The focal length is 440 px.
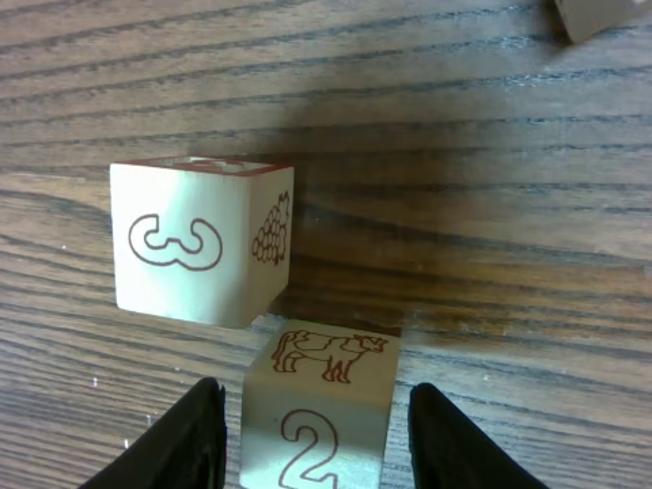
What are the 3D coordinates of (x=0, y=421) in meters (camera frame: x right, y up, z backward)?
(-0.113, -0.061, -0.152)

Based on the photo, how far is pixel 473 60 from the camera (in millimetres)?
95

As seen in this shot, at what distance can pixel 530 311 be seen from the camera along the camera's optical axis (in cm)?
10.5

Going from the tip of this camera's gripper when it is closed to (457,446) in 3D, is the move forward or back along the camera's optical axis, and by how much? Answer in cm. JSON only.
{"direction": "back", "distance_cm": 2.9}

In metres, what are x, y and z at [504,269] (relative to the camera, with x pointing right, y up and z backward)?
(0.042, -0.006, -0.104)

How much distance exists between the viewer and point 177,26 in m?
0.11

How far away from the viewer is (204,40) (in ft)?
0.35

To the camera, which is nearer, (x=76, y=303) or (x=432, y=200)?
(x=432, y=200)

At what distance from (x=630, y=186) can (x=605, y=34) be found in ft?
0.10

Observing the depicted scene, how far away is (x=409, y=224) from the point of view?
10.6cm

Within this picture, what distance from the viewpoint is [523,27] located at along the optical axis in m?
0.09

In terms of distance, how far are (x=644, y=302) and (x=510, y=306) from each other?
29 mm

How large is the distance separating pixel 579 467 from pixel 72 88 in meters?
0.17

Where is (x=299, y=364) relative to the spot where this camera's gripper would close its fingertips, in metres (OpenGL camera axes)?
(-0.006, 0.008, -0.001)

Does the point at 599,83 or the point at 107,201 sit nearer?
the point at 599,83

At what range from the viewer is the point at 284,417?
91 mm

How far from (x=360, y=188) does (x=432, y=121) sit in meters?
0.02

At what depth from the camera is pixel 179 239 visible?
0.09 metres

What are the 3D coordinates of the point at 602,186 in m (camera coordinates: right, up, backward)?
(0.060, 0.013, -0.095)

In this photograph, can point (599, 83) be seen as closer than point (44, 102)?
Yes

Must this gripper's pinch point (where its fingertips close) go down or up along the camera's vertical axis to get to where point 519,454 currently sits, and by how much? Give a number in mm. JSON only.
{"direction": "down", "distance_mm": 20}

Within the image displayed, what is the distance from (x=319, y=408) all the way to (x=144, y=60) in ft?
0.31

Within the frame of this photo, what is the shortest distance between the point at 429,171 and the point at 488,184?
0.044 ft

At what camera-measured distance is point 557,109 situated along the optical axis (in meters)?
0.09

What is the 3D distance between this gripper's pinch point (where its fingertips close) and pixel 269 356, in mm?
16
